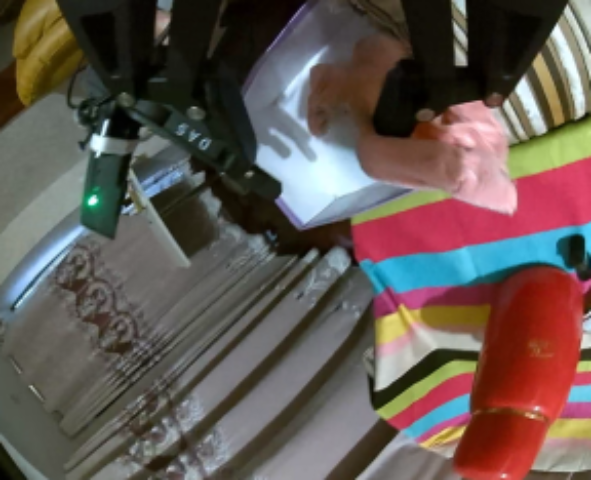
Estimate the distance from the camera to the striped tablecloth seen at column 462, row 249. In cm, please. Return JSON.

{"result_cm": 26}

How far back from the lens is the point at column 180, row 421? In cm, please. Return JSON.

{"result_cm": 72}

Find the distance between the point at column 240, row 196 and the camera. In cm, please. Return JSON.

{"result_cm": 197}

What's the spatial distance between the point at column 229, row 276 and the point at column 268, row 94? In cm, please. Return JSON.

{"result_cm": 149}

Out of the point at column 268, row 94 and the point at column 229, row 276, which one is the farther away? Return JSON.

{"result": "point at column 229, row 276"}

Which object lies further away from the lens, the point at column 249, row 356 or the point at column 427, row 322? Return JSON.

{"result": "point at column 249, row 356"}

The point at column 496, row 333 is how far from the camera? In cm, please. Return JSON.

{"result_cm": 18}

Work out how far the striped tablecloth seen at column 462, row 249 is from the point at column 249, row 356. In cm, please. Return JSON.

{"result_cm": 89}

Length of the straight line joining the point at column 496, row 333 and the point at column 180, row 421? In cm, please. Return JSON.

{"result_cm": 104}

